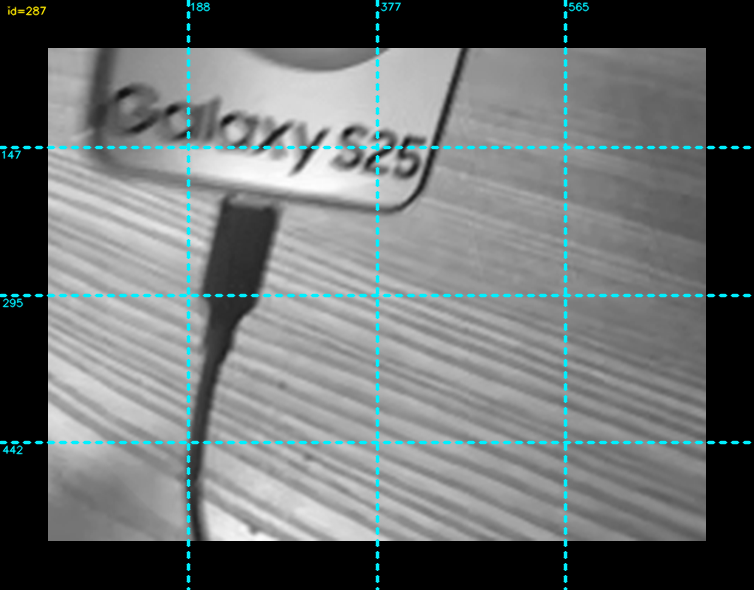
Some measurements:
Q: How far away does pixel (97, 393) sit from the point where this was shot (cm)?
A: 40.7 centimeters.
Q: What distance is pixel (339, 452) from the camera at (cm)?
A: 36.6 centimeters.
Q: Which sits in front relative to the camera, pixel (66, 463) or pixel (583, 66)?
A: Pixel (583, 66).
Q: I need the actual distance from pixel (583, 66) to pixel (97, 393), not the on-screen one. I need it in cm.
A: 24.8 centimeters.
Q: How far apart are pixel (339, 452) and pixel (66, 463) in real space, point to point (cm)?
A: 13.7 centimeters.
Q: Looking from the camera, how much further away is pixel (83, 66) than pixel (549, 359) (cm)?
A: 7.4 centimeters.
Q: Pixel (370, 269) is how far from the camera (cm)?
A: 36.1 centimeters.
